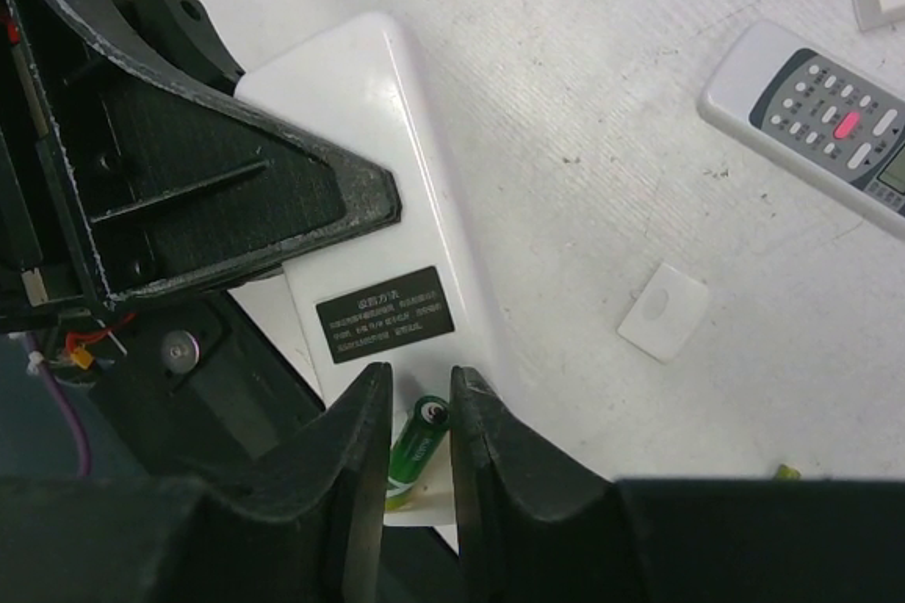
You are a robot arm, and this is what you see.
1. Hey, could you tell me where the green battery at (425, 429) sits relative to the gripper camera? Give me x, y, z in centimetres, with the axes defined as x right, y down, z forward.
[-0.1, 3.2, 15.1]
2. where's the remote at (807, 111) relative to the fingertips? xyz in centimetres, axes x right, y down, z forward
[19.2, -11.2, 15.6]
